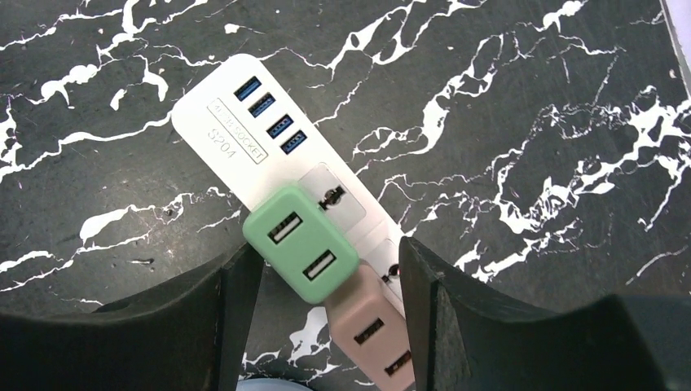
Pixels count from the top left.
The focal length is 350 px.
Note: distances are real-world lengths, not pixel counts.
Question: Please give distance of pixel column 74, row 278 from pixel column 189, row 32. Roughly is fine.
Answer: ~14cm

Question: What depth would a depth sensor at the camera report for pixel column 468, row 22? Roughly is fine.
Answer: 21cm or so.

Question: Of pixel column 120, row 188 and pixel column 454, row 105, which one is farther from the camera?
Answer: Pixel column 454, row 105 is the more distant one.

Question: What is the depth value of pixel column 438, row 173? Roughly is fine.
Answer: It's roughly 21cm from the lens.

Question: Find the distance between pixel column 189, row 32 and the camera. Roughly is fine.
Answer: Pixel column 189, row 32 sits about 18cm away.

Question: Not the pixel distance, the real one: how far is pixel column 438, row 173 from pixel column 120, row 188? Roughly is fine.
Answer: Roughly 18cm in a straight line.

Question: Looking at this photo, what's the depth of pixel column 396, row 130? Roughly is fine.
Answer: Its depth is about 20cm.

Question: Distance, pixel column 468, row 22 to pixel column 454, row 105? Roughly is fine.
Answer: Just about 5cm.

